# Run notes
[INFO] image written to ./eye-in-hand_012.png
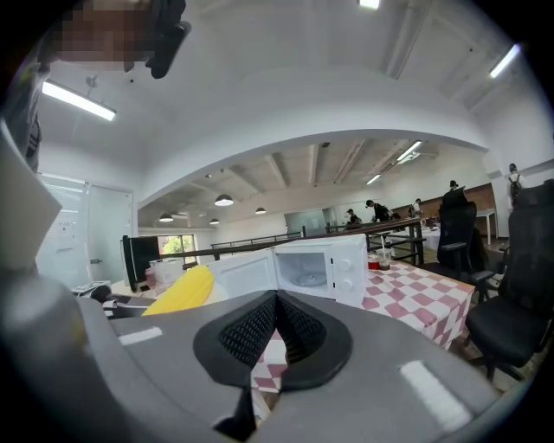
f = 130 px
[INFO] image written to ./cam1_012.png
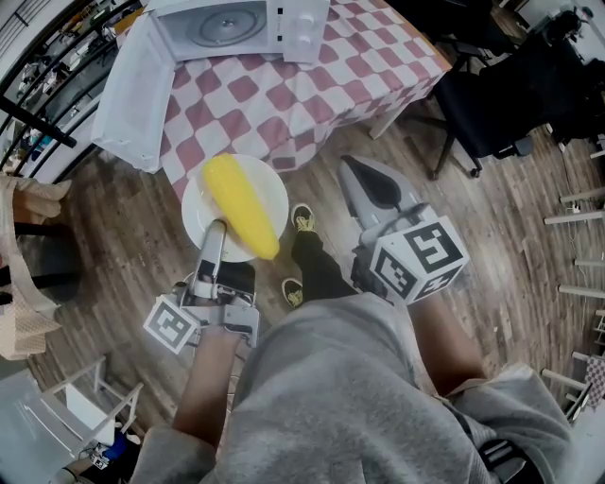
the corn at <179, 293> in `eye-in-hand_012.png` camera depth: 0.14 meters.
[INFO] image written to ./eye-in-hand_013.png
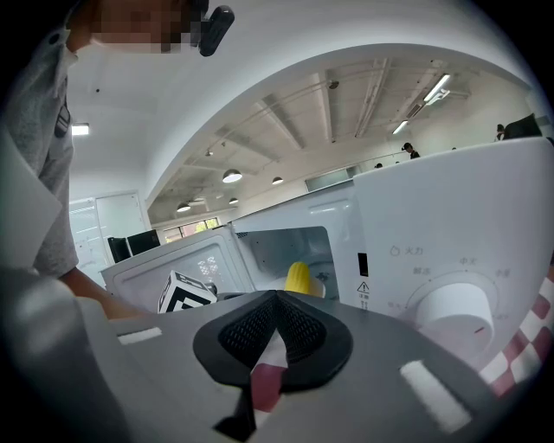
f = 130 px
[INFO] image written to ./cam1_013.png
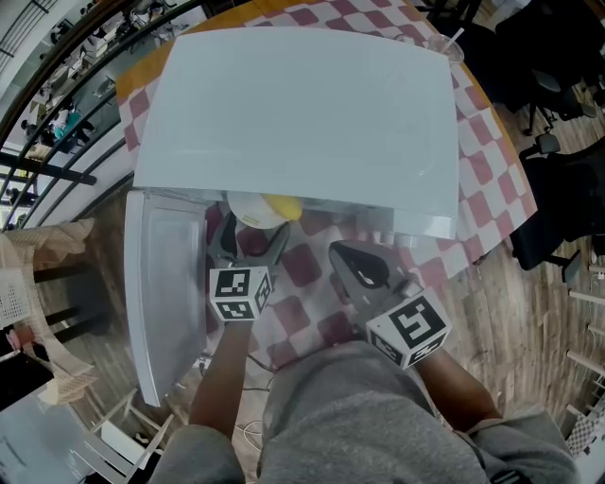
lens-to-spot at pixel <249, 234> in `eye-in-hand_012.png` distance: 5.02 meters.
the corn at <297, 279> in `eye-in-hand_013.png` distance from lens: 0.24 meters.
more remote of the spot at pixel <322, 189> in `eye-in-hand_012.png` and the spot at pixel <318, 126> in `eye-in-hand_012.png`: The spot at pixel <322, 189> in `eye-in-hand_012.png`.
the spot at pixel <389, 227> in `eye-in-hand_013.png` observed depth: 0.05 meters.
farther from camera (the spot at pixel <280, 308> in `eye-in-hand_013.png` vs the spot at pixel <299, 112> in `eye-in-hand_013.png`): The spot at pixel <299, 112> in `eye-in-hand_013.png`.
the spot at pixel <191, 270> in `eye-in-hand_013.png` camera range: 0.28 meters.
